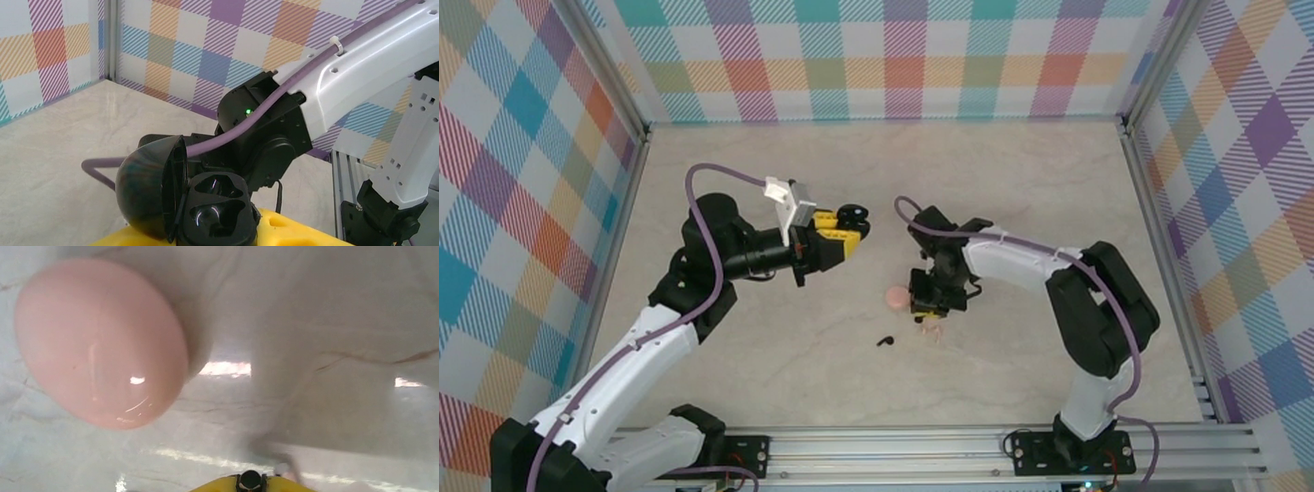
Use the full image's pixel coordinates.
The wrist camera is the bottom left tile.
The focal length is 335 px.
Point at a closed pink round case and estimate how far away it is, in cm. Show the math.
Position in the image: (102, 353)
Opposite edges: (31, 279), (172, 402)
Size in the image = sqrt((172 - 31)^2 + (402 - 279)^2) = 187 px
Physical size ≈ 4.7 cm
Depth = focal length * physical size / size in the image = 335 * 4.7 / 187 = 8.4 cm
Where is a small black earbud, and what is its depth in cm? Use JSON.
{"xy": [249, 490], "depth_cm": 8.3}
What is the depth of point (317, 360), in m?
0.088
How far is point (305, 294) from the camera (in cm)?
8.0
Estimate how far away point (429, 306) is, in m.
0.073
